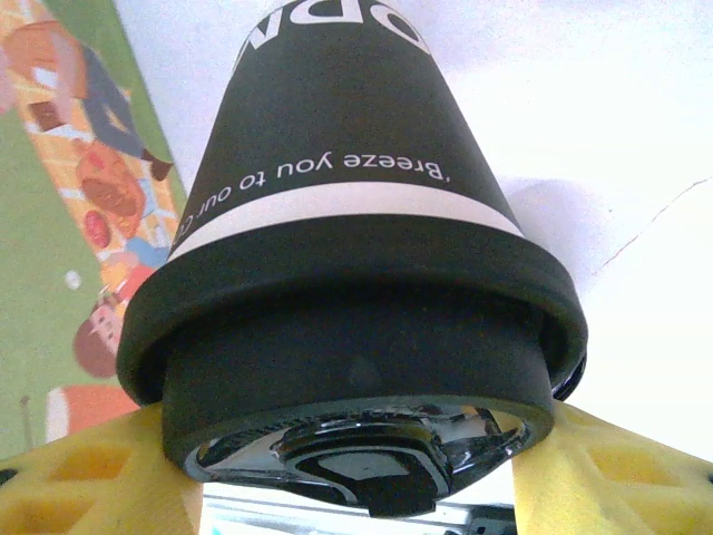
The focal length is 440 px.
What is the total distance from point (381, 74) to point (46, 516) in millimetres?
97

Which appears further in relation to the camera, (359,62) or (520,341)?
(359,62)

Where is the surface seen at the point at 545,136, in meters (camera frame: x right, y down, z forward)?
(0.088, -0.060, 0.201)

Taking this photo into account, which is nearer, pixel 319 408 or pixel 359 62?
pixel 319 408

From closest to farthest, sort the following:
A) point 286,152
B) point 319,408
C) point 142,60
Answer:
1. point 319,408
2. point 286,152
3. point 142,60

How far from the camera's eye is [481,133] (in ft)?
0.665

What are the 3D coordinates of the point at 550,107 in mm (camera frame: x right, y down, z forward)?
(88, -71, 194)

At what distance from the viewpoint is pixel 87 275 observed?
0.165m

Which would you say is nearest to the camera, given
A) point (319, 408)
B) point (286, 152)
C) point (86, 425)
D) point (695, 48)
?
point (319, 408)

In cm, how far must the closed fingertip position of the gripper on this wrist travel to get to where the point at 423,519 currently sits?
32.7

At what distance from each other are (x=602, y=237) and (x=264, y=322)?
21.5 cm

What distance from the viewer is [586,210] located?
21.7 cm

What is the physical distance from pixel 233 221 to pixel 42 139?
0.126 metres

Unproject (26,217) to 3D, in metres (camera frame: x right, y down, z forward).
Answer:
(-0.108, -0.016, 0.142)

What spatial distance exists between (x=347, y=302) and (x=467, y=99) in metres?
0.165

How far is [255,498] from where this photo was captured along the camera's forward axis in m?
0.354

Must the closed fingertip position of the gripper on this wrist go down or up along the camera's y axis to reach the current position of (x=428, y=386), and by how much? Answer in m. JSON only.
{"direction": "up", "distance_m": 0.018}

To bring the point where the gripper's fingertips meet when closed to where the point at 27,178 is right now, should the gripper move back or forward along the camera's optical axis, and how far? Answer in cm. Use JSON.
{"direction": "forward", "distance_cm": 5.0}

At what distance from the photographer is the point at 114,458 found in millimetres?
69

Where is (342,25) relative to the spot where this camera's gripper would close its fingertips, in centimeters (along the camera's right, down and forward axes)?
(-0.4, -9.6, 1.7)

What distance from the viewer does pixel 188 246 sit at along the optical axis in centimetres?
7.4

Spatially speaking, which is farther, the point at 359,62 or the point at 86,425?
the point at 86,425

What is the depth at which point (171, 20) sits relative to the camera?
7.53 inches

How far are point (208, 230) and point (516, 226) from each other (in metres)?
0.056

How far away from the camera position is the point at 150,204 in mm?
210

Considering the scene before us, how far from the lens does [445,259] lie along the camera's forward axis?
0.060m

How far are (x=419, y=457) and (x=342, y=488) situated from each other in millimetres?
24
